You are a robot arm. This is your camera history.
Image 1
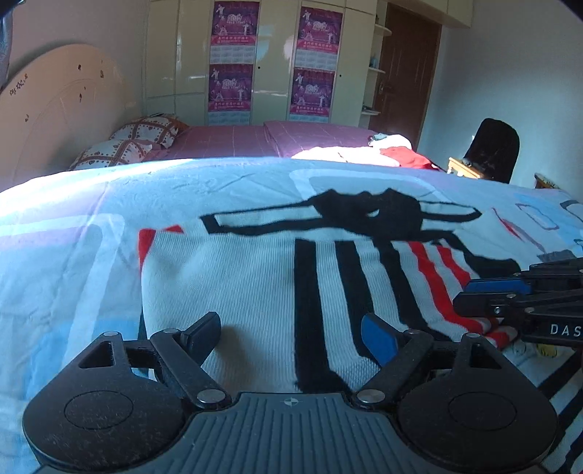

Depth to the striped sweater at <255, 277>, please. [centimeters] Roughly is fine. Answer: ~20 centimetres
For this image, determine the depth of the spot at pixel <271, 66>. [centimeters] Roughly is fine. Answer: ~203 centimetres
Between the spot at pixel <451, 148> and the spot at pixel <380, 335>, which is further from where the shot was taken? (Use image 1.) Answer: the spot at pixel <451, 148>
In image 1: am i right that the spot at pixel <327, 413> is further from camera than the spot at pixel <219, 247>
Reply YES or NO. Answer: NO
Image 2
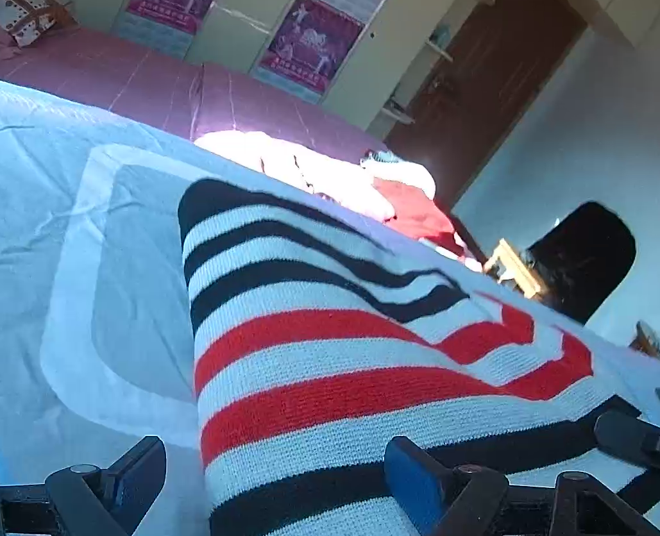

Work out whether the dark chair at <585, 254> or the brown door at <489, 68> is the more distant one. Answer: the brown door
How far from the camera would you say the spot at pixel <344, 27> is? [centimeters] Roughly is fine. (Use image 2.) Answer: ~237 centimetres
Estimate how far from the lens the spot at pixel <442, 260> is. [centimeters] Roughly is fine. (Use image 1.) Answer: ~24 centimetres
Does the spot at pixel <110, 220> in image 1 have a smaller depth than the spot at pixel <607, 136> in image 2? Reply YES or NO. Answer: YES
